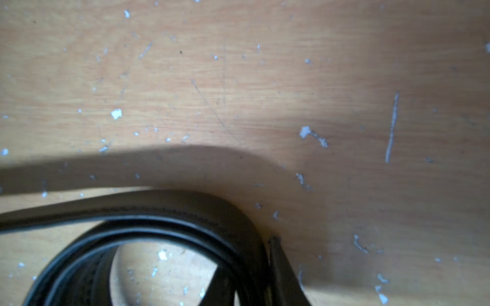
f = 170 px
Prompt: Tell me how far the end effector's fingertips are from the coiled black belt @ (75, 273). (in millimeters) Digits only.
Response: 96

